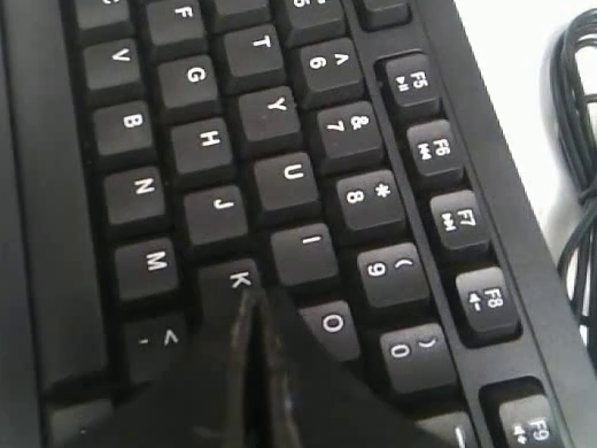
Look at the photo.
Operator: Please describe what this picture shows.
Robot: The picture shows a close-up of a black keyboard with white lettering on a white surface, with a coiled black cable beside it and a dark, blurred gripper in the foreground.
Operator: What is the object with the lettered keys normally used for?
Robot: Typing text and commands
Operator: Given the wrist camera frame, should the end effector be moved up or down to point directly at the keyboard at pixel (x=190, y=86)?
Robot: up
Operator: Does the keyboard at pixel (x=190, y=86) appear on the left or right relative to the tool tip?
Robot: left
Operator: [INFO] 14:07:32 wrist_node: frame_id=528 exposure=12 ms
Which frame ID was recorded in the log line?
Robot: The recorded frame ID was 528.
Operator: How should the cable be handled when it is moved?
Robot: It should be lifted gently by its coils, without pulling or sharply bending it.
